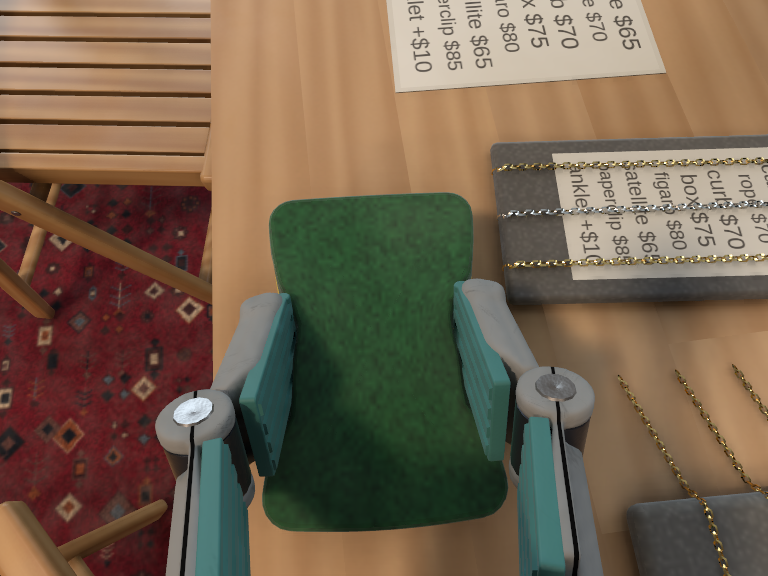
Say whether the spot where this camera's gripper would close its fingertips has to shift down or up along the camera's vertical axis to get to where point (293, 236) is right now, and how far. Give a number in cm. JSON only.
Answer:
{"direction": "up", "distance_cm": 3.2}

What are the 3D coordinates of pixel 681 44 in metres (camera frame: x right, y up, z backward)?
(0.135, 0.111, -0.227)

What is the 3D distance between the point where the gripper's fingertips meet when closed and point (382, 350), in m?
0.005

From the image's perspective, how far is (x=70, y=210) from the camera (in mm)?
1075

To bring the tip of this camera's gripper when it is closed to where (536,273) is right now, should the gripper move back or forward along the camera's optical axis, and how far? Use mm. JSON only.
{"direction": "forward", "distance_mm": 47}

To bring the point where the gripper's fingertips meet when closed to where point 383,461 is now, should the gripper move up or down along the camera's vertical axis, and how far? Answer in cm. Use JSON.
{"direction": "down", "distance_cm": 2.8}

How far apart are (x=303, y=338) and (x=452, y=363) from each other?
0.042 m

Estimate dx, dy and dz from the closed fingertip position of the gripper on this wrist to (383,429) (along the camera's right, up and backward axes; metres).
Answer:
(0.002, -0.021, 0.003)

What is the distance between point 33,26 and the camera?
638mm

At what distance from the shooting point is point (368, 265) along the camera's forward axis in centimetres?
14.9

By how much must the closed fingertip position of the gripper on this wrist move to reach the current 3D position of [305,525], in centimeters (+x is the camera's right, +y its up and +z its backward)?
(-1.7, -4.2, 1.2)

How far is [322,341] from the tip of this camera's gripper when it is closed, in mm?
16

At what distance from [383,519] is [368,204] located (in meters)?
0.090

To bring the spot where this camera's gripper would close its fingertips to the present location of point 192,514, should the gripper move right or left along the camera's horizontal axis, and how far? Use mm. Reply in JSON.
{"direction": "left", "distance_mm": 29}

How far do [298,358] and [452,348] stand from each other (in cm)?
4.2

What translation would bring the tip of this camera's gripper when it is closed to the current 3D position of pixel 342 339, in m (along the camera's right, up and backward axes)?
(-0.009, 0.002, -0.005)

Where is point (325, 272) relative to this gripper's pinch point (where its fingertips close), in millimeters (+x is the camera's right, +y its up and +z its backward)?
(-15, 21, -13)

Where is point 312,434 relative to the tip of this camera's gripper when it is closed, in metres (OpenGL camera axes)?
(-0.016, -0.022, 0.005)

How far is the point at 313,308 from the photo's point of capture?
143 millimetres

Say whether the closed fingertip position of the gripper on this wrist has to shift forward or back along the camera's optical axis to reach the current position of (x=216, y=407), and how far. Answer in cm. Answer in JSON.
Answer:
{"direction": "back", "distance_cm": 3.5}
